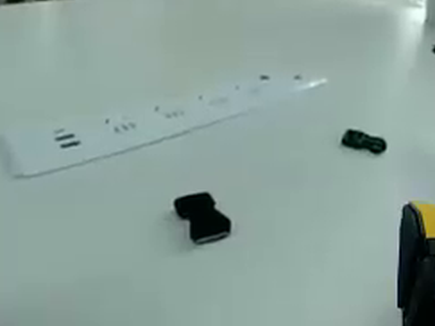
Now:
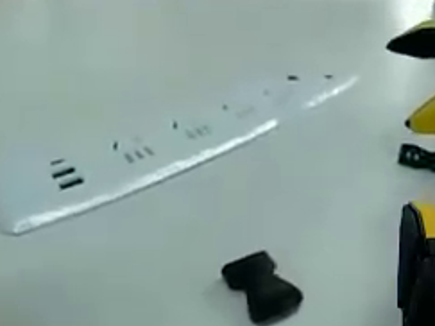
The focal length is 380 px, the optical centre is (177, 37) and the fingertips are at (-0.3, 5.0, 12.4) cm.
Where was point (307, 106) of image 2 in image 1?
[273, 99]
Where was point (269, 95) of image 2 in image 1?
[240, 90]
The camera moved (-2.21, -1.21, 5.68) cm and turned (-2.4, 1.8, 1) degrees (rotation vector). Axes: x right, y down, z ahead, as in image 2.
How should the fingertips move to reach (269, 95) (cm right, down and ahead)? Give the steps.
Same point in image 1: (240, 90)
Lens distortion: small
Without the rotation = (240, 90) rotated by (2.4, -1.8, -1) degrees = (228, 73)
Shift in x = 228 − 269 = -41 px
Pixels from centre = 228 − 177 = 51 px
Depth = (focal length × move right − pixels from centre × move ahead) / shift = (380 × (-2.21) − 51 × 5.68) / (-41) = (-839.8 − 289.68) / (-41) = -1129.48 / (-41) = 27.5 cm
Right of the camera ≈ 6.8 cm
Down from the camera ≈ 4.4 cm
From the fingertips = (right, down, depth) − fingertips = (6.8, 4.4, 27.5) − (-0.3, 5.0, 12.4) = (7.1, -0.6, 15.1) cm
Between the fingers? no
